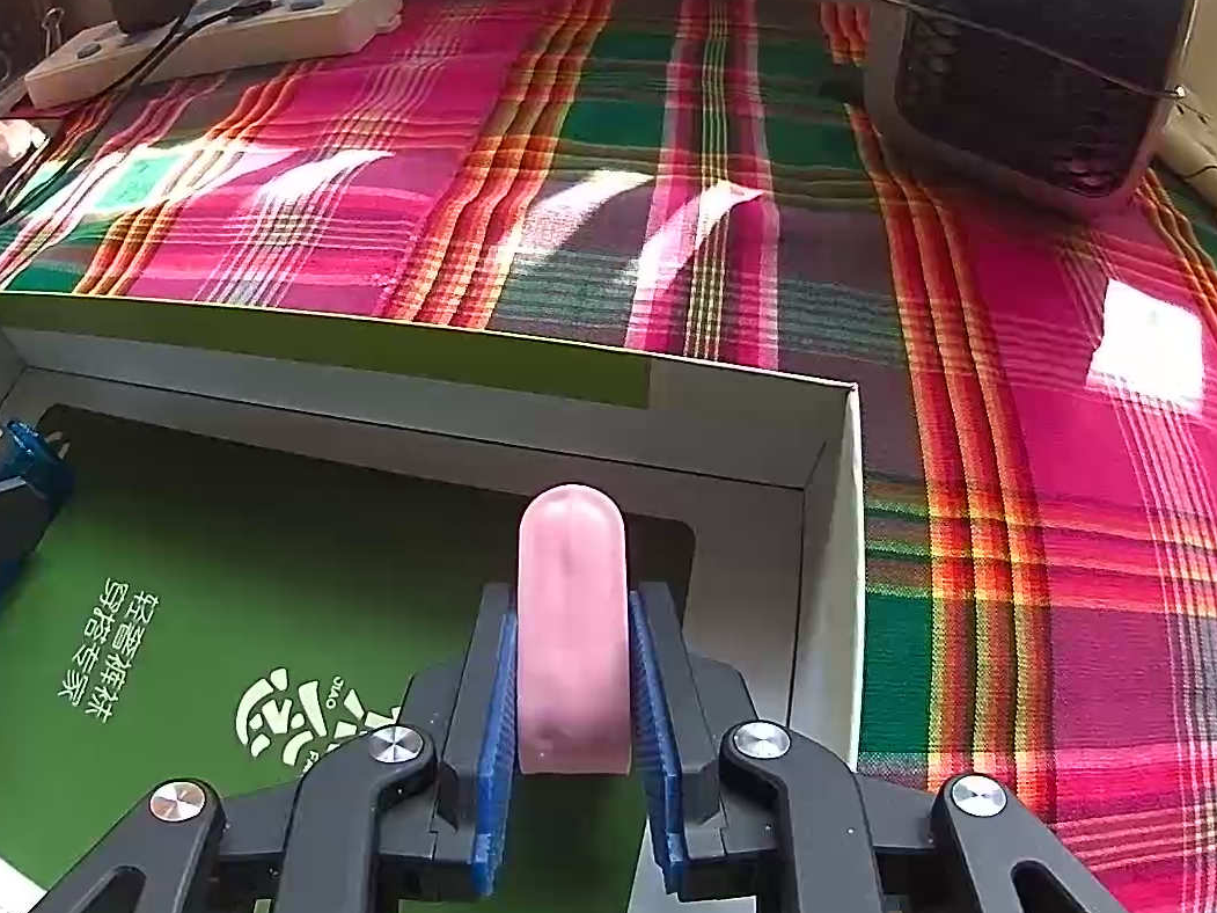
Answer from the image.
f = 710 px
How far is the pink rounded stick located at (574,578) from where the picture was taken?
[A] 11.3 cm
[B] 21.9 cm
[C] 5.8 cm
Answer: [A]
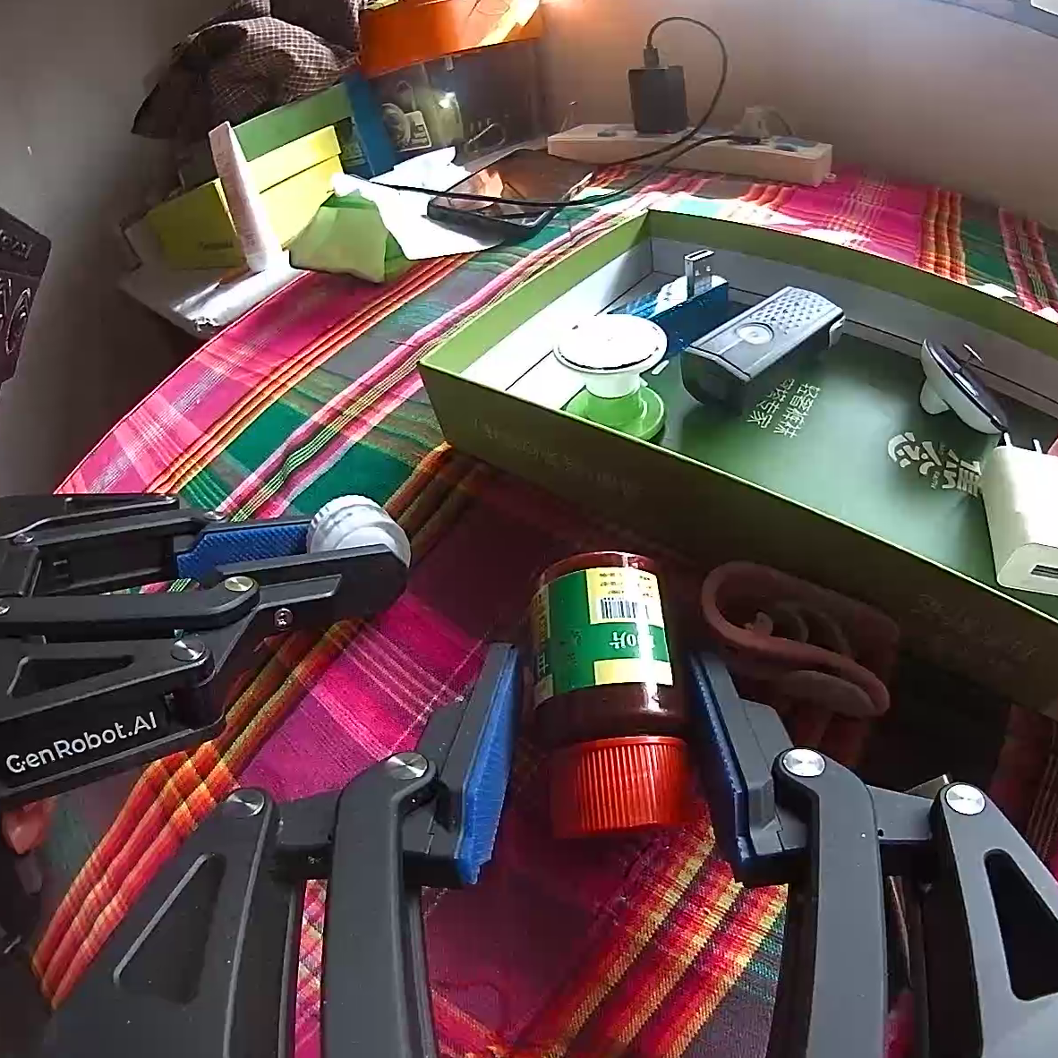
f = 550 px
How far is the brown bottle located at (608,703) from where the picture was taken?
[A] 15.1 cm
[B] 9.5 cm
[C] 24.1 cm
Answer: [B]
